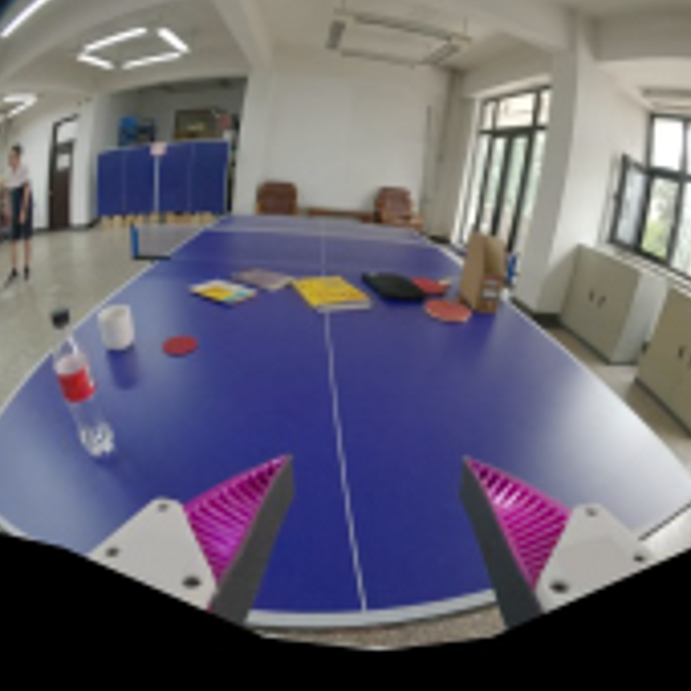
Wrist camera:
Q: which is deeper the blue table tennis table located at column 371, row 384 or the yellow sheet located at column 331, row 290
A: the yellow sheet
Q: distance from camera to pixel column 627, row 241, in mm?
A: ~3021 millimeters
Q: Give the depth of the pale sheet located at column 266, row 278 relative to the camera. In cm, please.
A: ~127.0 centimeters
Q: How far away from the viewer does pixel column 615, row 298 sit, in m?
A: ~2.489 meters
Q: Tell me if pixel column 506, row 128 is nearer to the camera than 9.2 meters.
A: yes
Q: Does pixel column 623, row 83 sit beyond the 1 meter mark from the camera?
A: yes
